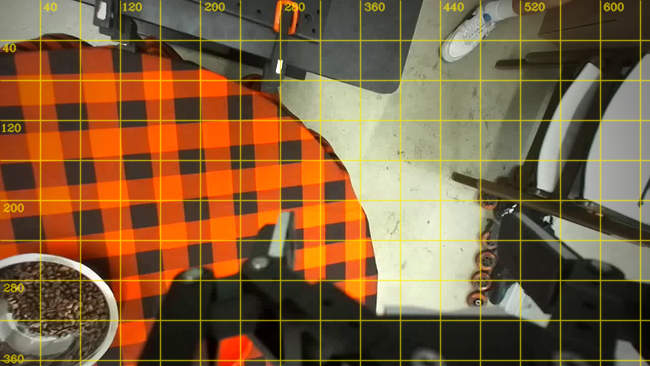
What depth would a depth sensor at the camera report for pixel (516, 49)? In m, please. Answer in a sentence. The camera sees pixel (516, 49) at a depth of 1.555 meters.
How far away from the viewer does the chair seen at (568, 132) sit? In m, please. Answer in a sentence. The estimated depth of the chair seen at (568, 132) from the camera is 1.051 meters.
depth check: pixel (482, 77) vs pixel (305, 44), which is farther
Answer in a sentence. Between pixel (305, 44) and pixel (482, 77), the one that lies farther from the camera is pixel (482, 77).
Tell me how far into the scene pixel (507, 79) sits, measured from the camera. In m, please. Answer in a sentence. Pixel (507, 79) appears at a camera distance of 1.578 meters.
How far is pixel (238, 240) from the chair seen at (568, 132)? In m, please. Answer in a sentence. Going straight from pixel (238, 240) to the chair seen at (568, 132) covers 0.960 meters.
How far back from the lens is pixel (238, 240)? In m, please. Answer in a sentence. The range from the camera to pixel (238, 240) is 0.646 meters.
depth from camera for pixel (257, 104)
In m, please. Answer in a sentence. Pixel (257, 104) sits 0.607 meters from the camera.
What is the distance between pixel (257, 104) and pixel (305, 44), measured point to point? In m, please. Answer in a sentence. The real-world distance between pixel (257, 104) and pixel (305, 44) is approximately 0.127 meters.
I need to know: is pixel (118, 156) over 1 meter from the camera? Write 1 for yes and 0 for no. 0
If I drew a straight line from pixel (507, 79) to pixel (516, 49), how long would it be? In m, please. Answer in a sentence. Going straight from pixel (507, 79) to pixel (516, 49) covers 0.122 meters.
